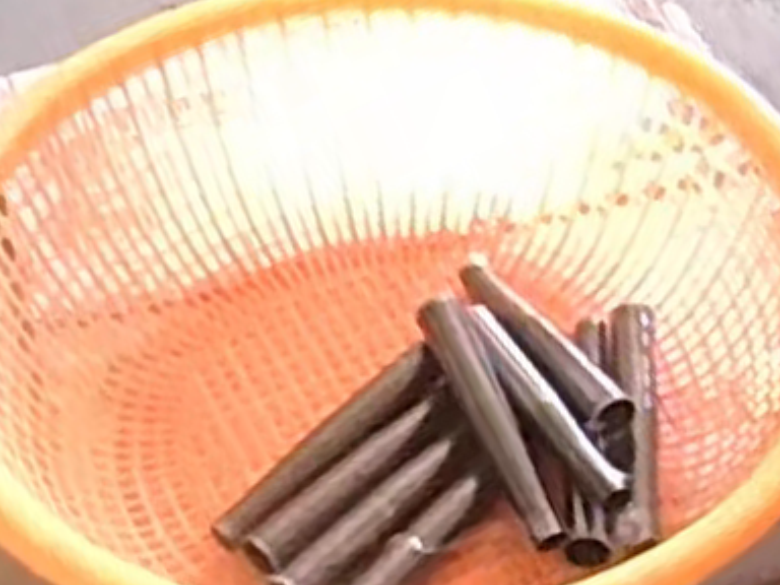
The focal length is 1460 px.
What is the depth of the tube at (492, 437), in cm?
70.3
